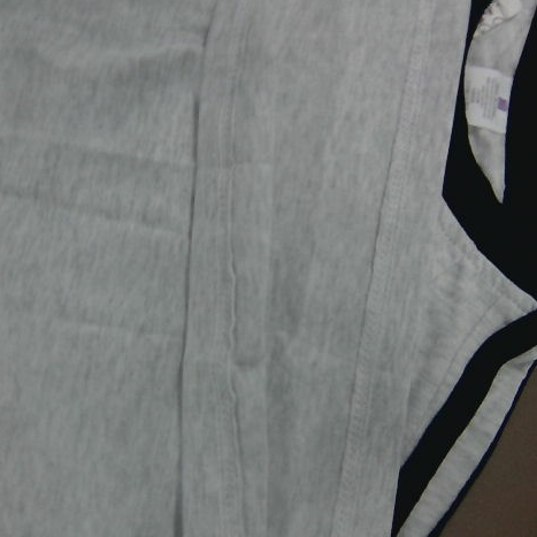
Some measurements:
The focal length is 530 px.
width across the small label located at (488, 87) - 1.9 centimeters.
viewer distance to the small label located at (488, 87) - 22.2 centimeters.
